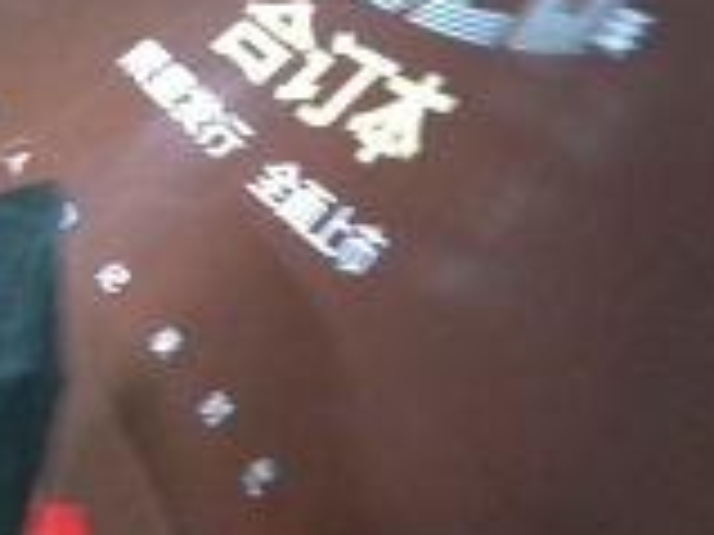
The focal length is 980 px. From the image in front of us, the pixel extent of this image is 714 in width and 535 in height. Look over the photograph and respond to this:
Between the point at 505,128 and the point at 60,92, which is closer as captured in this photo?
the point at 505,128

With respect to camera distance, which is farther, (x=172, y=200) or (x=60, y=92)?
(x=60, y=92)

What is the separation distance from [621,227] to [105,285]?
0.05 meters

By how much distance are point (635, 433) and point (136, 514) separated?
4.6 cm

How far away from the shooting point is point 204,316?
98 mm

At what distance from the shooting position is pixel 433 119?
0.11 meters

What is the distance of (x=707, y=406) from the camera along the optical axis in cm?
9.2

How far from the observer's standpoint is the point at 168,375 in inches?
3.79

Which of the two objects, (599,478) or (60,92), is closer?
(599,478)

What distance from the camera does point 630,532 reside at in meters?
0.09

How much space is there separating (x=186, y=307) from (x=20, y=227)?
0.069 feet

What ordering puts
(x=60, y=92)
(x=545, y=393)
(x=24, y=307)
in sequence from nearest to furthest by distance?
(x=24, y=307)
(x=545, y=393)
(x=60, y=92)

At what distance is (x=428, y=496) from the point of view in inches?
3.55

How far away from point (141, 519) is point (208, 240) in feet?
0.10

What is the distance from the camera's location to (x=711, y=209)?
9.9 centimetres

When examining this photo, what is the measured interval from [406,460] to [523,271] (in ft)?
0.07

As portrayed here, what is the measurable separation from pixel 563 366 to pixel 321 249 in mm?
25

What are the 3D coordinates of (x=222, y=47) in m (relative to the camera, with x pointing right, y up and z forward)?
(-0.019, 0.030, 0.132)

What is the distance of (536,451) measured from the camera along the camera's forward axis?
9.1 centimetres

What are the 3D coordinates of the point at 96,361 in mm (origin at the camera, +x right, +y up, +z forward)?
(-27, -10, 99)

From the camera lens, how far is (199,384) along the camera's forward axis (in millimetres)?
95

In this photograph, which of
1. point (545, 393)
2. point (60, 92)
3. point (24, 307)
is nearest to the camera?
point (24, 307)

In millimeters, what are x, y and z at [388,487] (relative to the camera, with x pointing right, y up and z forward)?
(2, -20, 91)
